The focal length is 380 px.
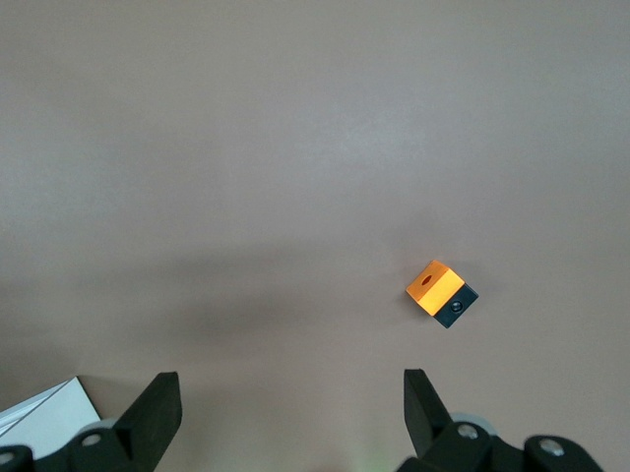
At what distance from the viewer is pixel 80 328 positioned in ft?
2.123

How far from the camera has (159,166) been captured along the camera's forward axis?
0.613 m

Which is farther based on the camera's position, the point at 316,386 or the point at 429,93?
the point at 316,386

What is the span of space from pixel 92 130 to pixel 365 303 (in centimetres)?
52.8

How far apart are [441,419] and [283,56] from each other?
1.950 feet

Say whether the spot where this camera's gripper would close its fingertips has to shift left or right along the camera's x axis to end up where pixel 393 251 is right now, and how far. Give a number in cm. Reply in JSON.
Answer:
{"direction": "right", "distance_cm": 13.8}

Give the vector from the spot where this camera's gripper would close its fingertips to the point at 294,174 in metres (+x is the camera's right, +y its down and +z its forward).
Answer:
(-0.026, -0.162, 0.456)

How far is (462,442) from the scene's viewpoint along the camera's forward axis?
100 millimetres

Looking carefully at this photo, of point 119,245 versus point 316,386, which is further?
point 316,386

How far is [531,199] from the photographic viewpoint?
633 millimetres

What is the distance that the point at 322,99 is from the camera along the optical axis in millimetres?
604

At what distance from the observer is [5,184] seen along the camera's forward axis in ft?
2.004

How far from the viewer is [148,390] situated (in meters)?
0.148

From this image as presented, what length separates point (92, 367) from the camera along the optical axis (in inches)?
25.86

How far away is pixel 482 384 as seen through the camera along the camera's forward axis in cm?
67.8

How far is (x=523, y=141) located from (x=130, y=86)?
25.07 inches

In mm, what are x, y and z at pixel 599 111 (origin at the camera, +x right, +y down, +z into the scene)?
(460, -205, 614)

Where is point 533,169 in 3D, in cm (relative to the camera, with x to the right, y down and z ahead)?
(35.7, -11.3, 62.6)

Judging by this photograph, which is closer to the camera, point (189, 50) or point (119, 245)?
point (189, 50)

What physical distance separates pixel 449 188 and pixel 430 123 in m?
0.110

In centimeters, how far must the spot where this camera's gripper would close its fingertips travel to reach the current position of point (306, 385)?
54.7

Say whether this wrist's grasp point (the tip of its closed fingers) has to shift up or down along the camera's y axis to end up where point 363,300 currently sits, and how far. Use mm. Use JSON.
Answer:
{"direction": "down", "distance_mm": 48}

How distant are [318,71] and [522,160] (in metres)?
0.363

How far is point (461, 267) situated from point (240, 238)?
0.375 meters

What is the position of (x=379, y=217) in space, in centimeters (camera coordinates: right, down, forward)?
(10.2, -3.3, 63.2)
